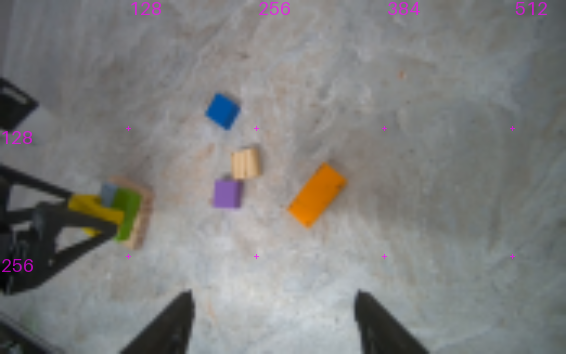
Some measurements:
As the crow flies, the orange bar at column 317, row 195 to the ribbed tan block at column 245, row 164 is 8.6 centimetres.
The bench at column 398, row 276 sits 18.2 centimetres from the camera.
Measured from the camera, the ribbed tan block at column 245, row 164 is 22.2 centimetres away.
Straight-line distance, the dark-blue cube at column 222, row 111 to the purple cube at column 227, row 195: 9.4 centimetres.
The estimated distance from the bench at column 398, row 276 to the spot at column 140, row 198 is 31.1 centimetres.
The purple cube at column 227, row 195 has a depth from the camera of 22.6 centimetres.
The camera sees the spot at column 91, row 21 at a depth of 34.9 centimetres.
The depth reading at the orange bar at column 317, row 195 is 19.6 centimetres.
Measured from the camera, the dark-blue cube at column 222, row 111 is 23.5 centimetres away.
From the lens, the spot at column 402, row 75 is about 19.2 centimetres away.
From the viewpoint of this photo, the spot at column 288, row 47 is 23.0 centimetres away.
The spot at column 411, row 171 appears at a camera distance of 18.4 centimetres.
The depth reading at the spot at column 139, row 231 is 26.9 centimetres.
